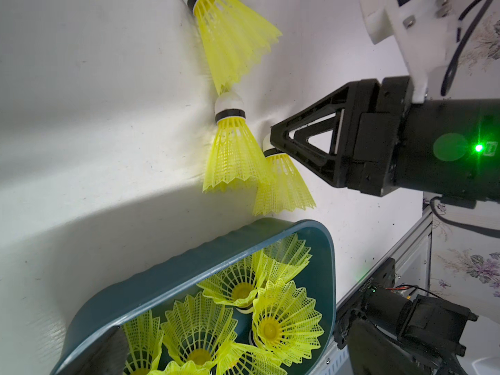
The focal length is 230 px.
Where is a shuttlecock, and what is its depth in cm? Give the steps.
Position in the image: (238, 35)
Edge pixels: (203, 46), (270, 23)
Size in the image = √((270 − 203)² + (46 − 23)²) = 71 px
Physical size ≈ 5.2 cm
Distance from the camera = focal length × physical size / size in the image = 230 × 5.2 / 71 = 16.8 cm
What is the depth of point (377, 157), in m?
0.144
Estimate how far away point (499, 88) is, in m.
0.430
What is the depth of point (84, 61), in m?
0.148
